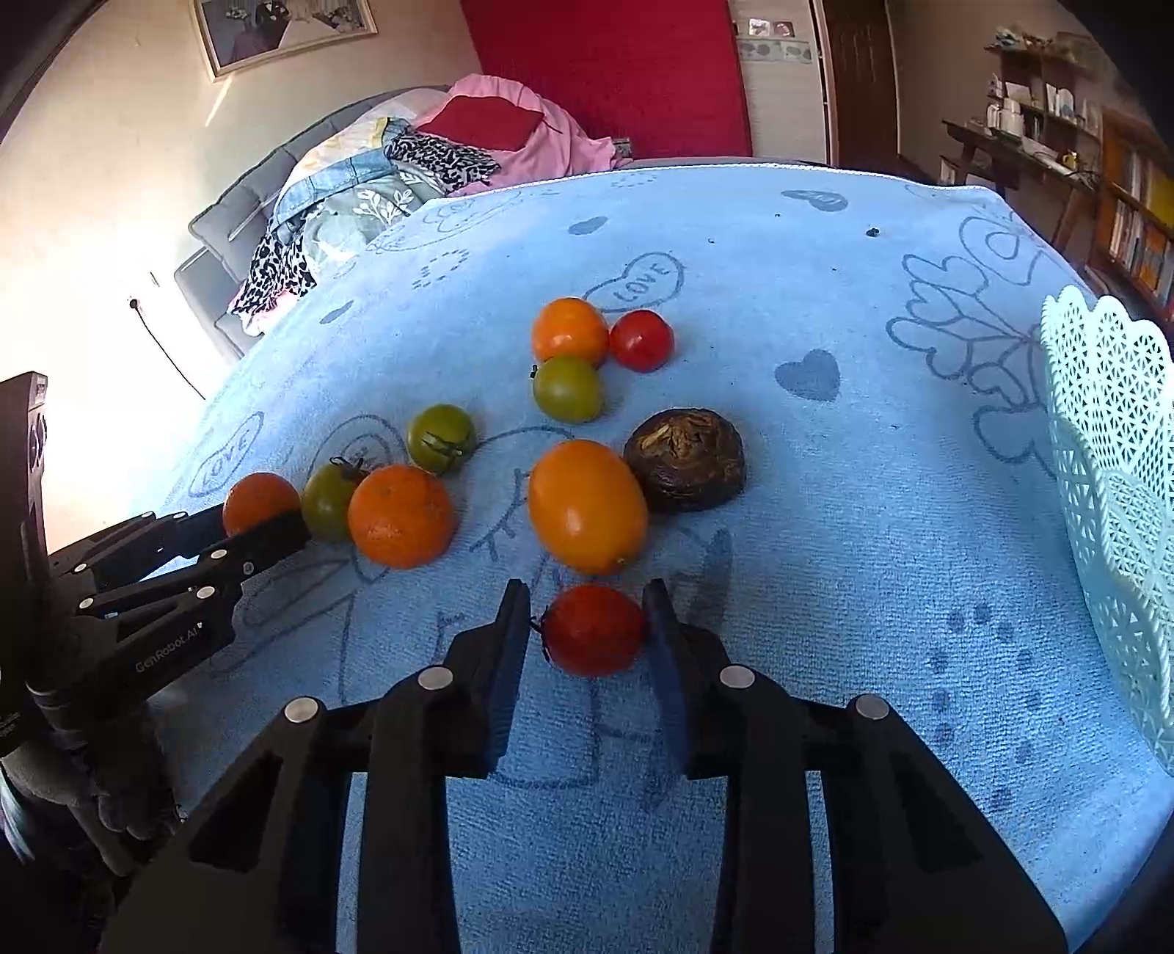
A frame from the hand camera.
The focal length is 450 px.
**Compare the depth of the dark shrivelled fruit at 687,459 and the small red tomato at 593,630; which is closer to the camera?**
The small red tomato

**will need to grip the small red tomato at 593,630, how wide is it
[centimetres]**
2.7 cm

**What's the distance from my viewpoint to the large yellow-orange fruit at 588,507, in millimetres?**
127 mm

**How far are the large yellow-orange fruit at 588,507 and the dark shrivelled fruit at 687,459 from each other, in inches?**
1.4 in

